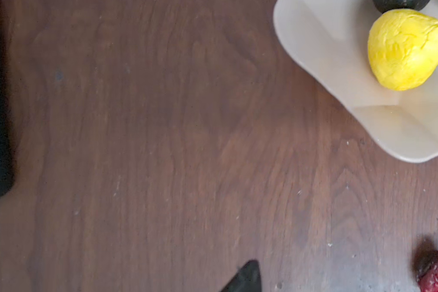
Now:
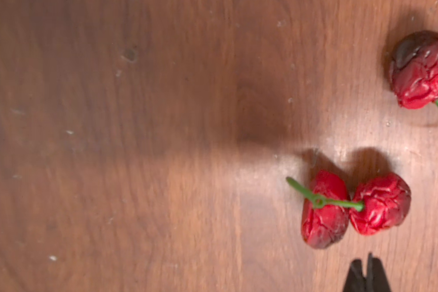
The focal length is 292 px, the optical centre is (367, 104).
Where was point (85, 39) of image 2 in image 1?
[263, 280]
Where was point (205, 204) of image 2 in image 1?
out of view
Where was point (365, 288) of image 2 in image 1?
on the gripper
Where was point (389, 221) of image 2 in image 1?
out of view
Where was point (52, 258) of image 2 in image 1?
out of view
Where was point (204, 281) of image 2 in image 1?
out of view
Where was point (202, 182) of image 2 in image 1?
out of view
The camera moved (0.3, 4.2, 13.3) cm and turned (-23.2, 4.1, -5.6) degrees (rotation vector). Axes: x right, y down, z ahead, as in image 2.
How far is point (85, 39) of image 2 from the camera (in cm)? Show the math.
Match in image 1: (263, 280)
Lens distortion: small, but non-square pixels can throw off triangulation
Estimated depth ≈ 10.8 cm
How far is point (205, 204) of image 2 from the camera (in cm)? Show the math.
Match in image 1: out of view, so can't triangulate
Estimated depth ≈ 13.6 cm
